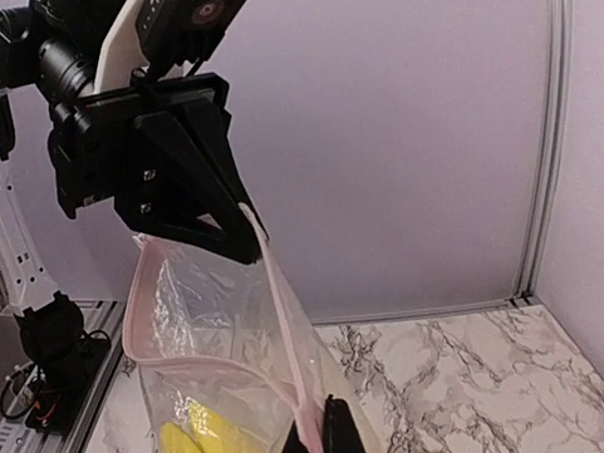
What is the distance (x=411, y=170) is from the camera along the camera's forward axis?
67.0cm

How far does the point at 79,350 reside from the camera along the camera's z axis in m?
0.60

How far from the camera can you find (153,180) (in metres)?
0.20

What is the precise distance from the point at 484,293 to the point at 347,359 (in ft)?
1.08

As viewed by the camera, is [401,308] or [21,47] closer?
[21,47]

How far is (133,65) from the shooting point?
0.615 ft

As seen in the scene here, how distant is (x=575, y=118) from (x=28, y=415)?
92.8 cm

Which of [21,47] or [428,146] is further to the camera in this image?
[428,146]

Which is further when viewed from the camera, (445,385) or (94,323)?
(94,323)

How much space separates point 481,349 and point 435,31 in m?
0.48

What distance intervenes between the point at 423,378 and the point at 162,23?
0.55 meters

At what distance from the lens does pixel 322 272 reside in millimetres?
731

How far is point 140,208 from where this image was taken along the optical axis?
0.21 m

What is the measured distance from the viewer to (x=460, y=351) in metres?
0.60

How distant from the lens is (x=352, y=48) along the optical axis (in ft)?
1.95

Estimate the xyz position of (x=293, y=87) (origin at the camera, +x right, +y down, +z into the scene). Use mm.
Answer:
(-13, -204, 612)

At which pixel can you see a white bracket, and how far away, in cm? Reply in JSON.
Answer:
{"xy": [121, 31], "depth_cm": 16.8}

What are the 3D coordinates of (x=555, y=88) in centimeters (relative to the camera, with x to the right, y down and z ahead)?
(42.1, -22.5, 60.8)
